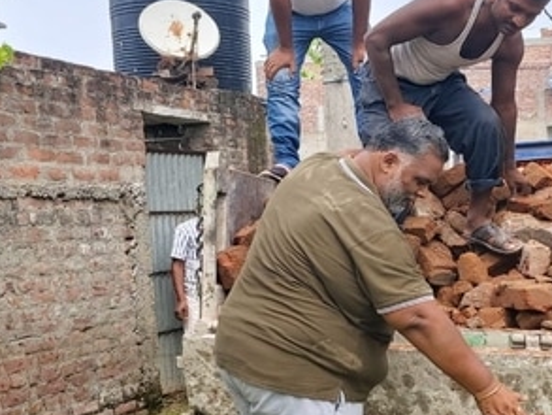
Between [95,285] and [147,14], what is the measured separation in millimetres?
2135

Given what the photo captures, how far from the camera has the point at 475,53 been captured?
3634 mm

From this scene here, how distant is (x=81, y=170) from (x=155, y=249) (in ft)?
3.43

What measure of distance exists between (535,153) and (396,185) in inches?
154

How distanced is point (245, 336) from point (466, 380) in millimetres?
656

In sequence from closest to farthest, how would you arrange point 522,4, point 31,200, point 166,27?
point 522,4 → point 31,200 → point 166,27

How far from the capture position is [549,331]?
2.94m

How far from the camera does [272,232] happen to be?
2.77 metres

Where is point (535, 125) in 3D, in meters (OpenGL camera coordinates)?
(8.03, 2.52, -28.64)

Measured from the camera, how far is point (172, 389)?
6.26m

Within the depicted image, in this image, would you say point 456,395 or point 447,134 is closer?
point 456,395

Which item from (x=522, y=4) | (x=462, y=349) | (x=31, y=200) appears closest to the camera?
(x=462, y=349)

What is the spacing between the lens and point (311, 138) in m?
28.1

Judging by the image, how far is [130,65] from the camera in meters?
7.33

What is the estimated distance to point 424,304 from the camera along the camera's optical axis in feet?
8.22

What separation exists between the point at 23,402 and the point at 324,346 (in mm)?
2765

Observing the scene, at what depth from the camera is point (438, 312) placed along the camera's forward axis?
8.24 feet

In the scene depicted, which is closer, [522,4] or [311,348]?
[311,348]

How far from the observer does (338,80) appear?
626 cm

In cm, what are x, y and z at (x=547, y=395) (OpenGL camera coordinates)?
(82, -56, -272)

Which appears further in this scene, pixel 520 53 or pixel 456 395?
pixel 520 53

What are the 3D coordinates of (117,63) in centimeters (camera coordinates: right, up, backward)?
(-121, 110, -750)

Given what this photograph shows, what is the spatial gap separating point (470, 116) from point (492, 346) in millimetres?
1130
